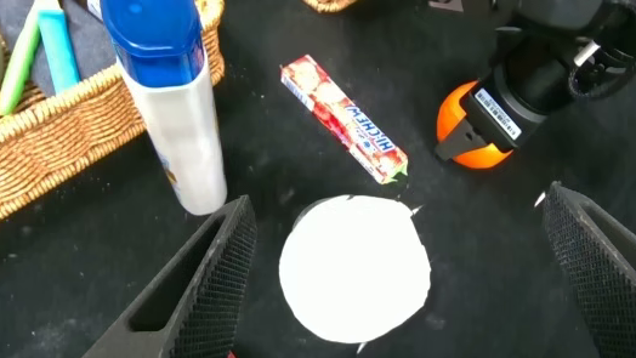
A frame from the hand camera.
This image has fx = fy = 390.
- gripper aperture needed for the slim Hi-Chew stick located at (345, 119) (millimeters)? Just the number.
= 30
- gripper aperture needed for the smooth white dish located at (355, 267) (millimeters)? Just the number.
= 102
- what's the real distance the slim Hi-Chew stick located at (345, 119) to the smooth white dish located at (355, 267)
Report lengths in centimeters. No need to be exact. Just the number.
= 13
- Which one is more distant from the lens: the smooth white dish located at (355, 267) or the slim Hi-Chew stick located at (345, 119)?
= slim Hi-Chew stick
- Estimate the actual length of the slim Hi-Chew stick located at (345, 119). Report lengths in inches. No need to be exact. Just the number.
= 5
